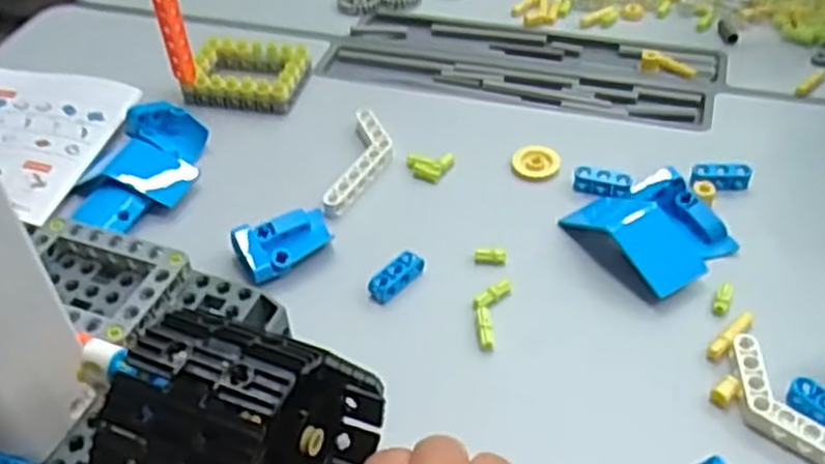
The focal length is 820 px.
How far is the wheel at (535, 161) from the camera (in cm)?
44.9
